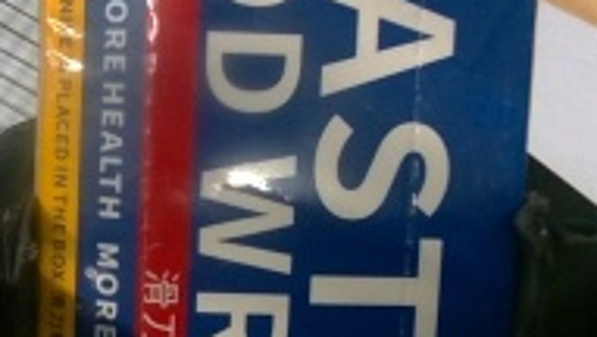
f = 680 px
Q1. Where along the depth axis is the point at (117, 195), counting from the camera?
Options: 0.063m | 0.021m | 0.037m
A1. 0.063m

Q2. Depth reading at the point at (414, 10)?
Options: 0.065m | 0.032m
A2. 0.065m

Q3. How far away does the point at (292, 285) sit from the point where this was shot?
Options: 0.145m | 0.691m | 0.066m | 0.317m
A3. 0.066m

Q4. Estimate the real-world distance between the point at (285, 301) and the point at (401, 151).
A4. 0.018m

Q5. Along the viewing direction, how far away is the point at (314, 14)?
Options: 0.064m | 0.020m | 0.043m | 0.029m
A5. 0.064m

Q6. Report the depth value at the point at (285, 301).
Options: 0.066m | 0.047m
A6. 0.066m

